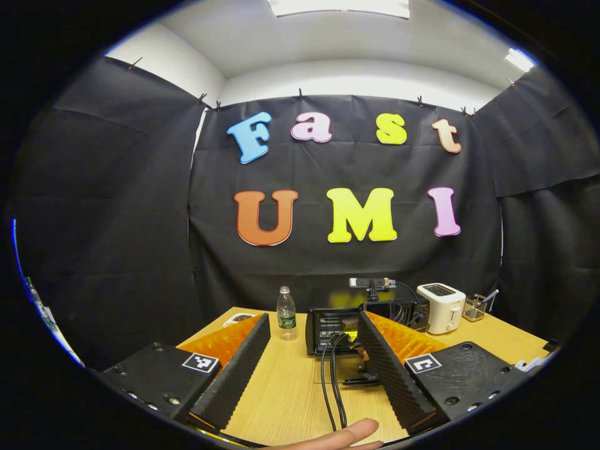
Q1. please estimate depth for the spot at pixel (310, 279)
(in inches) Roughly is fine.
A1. ~34in

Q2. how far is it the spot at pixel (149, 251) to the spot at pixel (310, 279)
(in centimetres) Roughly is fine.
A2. ~74cm

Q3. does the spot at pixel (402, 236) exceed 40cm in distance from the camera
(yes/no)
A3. yes

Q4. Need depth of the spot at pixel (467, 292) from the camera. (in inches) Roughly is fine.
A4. ~28in

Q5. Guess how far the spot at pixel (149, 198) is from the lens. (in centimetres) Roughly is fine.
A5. ~68cm

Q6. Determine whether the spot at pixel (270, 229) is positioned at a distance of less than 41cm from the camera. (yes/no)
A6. no

